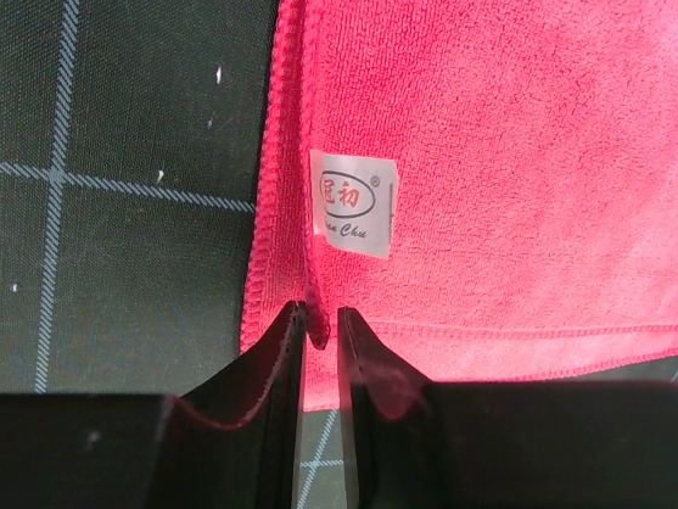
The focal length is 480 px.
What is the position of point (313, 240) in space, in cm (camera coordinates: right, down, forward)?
(-0.8, -0.4, 14.8)

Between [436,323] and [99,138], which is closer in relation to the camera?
[99,138]

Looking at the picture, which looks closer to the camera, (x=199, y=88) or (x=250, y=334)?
(x=199, y=88)

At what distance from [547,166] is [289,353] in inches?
4.67

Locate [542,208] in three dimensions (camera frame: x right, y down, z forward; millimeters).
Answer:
(75, -17, 178)

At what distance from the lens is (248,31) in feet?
0.41

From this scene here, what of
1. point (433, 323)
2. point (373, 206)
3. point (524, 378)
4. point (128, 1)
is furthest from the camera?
point (524, 378)

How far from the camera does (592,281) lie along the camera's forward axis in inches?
8.13

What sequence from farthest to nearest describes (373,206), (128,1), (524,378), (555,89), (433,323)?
1. (524,378)
2. (433,323)
3. (555,89)
4. (373,206)
5. (128,1)

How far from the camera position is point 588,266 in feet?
0.66

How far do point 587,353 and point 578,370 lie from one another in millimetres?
11

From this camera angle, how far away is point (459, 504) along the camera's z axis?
3.0 centimetres

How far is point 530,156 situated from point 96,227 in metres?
0.14

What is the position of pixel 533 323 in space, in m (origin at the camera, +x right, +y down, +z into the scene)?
(0.084, 0.030, 0.207)

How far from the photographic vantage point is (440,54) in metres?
0.14

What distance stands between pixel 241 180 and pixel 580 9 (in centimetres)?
11.6

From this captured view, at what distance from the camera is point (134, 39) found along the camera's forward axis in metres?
0.12

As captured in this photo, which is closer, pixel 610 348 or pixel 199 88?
pixel 199 88

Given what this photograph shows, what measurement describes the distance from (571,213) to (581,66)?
54 mm

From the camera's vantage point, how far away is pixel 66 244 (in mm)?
130

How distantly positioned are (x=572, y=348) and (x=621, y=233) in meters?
0.06

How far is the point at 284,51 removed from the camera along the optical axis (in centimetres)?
12.6

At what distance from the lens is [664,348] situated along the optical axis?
0.25 m
